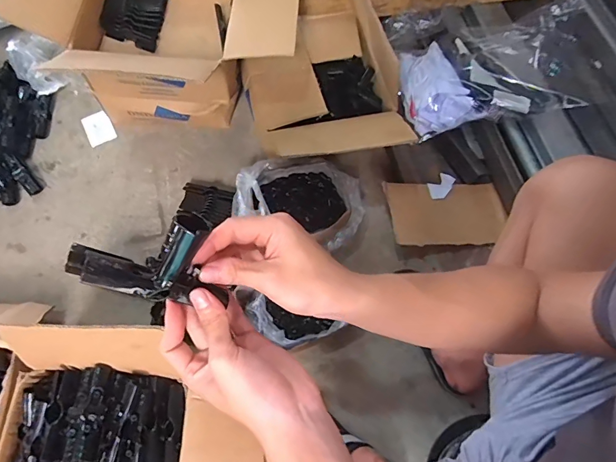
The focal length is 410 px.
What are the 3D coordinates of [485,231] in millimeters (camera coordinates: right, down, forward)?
(368, 2, 892)

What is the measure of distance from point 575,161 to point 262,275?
1.334 feet

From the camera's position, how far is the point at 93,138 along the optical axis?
97.1cm

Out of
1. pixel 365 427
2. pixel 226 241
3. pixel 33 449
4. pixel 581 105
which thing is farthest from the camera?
pixel 581 105

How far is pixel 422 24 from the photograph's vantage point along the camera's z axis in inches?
37.76

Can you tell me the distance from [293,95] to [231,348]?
691 mm

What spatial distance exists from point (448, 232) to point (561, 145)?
0.306 meters

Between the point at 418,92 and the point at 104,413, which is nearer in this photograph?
the point at 104,413

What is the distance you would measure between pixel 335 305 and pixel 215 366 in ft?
0.354

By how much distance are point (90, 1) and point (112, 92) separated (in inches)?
7.15

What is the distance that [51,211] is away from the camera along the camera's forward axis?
35.29 inches

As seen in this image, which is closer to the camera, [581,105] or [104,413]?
[104,413]

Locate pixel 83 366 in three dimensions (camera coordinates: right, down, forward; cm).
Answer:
(-36.7, 22.1, 62.9)

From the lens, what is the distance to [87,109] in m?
1.003

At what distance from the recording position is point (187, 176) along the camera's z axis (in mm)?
947

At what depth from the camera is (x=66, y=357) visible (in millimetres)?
616

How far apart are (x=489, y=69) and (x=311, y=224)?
51.1 cm

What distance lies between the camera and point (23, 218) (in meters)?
0.889

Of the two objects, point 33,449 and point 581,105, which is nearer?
point 33,449

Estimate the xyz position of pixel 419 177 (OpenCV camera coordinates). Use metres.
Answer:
(0.244, -0.119, 0.934)

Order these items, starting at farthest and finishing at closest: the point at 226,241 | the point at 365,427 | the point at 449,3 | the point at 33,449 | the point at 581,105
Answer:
the point at 449,3 > the point at 581,105 > the point at 365,427 > the point at 33,449 > the point at 226,241

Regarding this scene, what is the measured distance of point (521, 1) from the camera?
110.7 cm

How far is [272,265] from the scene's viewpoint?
332 millimetres
